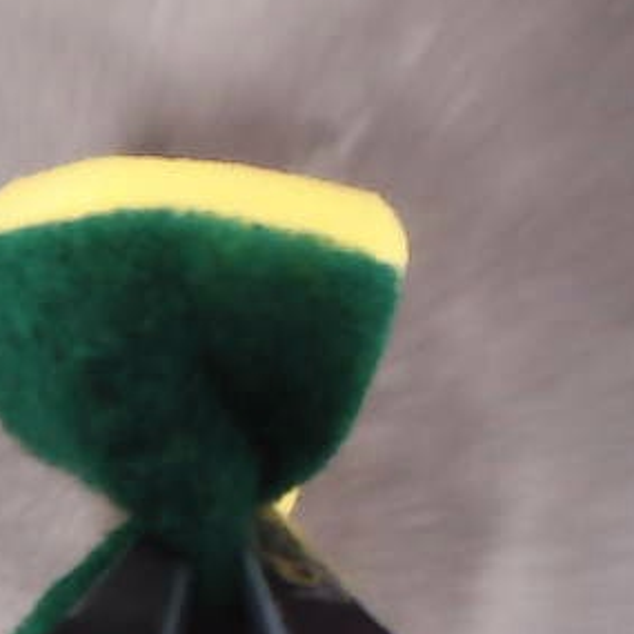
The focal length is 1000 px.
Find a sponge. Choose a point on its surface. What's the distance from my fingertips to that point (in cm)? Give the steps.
Where the fingertips would meet: at (214, 528), depth ≈ 13.4 cm
Sponge: at (170, 325), depth ≈ 12.9 cm
Forward = object depth − fingertip depth = 12.9 − 13.4 = -0.5 cm
Right of the fingertips ≈ -0.6 cm
Down from the fingertips ≈ -2.7 cm
Straight-line distance = √(forward² + right² + down²) = √((-0.5)² + (-0.6)² + (-2.7)²) = 2.8 cm
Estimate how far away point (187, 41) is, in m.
0.182
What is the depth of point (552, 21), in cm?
18.3
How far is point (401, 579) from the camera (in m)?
0.181
